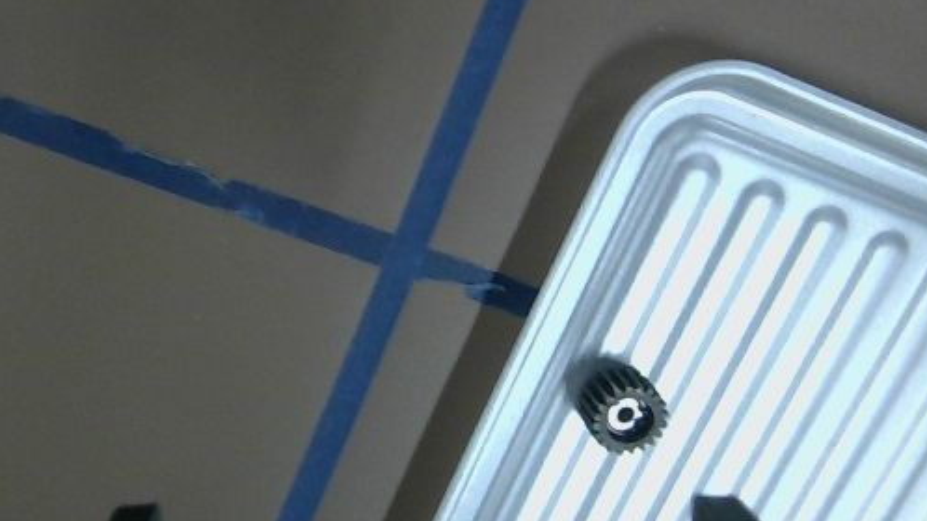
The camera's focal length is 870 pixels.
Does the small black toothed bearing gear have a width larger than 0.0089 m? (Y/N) Y
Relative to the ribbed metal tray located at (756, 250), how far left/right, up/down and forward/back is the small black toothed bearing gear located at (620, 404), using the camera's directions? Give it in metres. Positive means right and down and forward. (-0.037, 0.041, -0.002)
